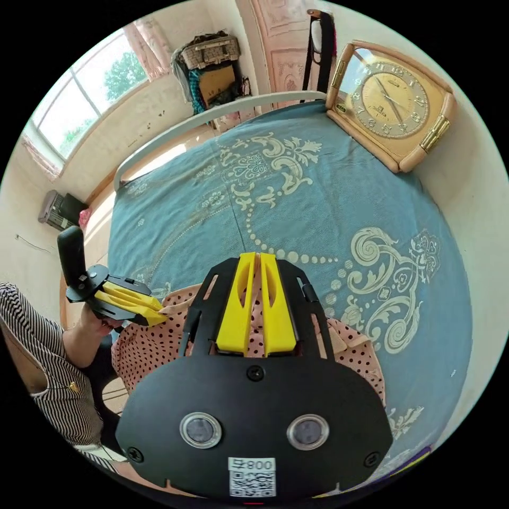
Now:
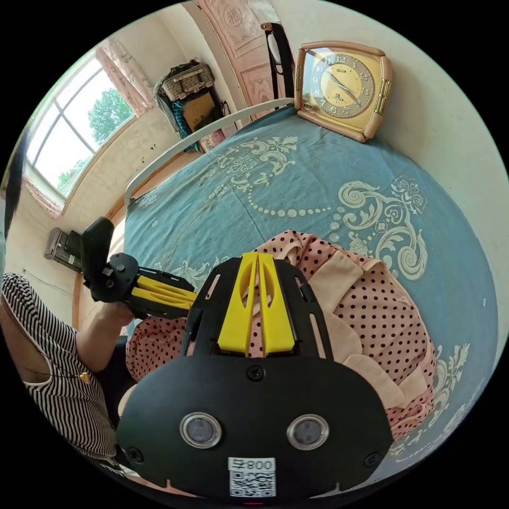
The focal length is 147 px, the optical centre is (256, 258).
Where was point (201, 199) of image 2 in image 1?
[193, 205]
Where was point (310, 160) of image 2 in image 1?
[331, 184]
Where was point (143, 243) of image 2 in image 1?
[128, 242]
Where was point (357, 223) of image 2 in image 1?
[361, 286]
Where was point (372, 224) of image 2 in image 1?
[376, 289]
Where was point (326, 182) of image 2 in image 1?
[342, 222]
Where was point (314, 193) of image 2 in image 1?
[324, 234]
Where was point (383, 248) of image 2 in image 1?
[376, 319]
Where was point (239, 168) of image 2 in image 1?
[243, 173]
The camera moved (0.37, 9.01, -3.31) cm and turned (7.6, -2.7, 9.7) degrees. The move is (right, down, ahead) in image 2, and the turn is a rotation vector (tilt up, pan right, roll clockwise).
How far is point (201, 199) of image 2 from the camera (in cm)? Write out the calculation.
Match in image 1: (193, 205)
Lens distortion: too large to triangulate
Depth ≈ 31.2 cm
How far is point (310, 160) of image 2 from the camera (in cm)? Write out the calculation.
Match in image 1: (331, 184)
Lens distortion: too large to triangulate
Depth ≈ 27.0 cm
